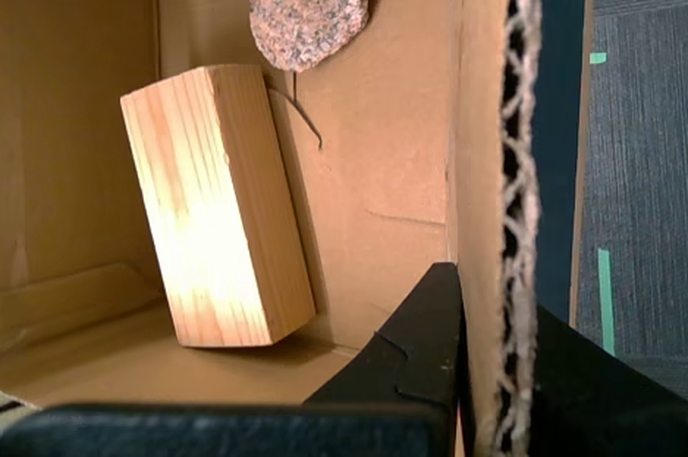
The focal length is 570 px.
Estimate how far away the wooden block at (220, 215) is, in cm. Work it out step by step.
True span ≈ 12.1 cm
Endpoints: (187, 72), (250, 345)
Span in pixels = √((250 - 187)² + (345 - 72)²) = 280 px
Distance = focal length × true span / span in pixels = 570 × 12.1 / 280 = 24.6 cm
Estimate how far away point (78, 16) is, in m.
0.253
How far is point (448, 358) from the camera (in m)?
0.067
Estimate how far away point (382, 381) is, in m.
0.061
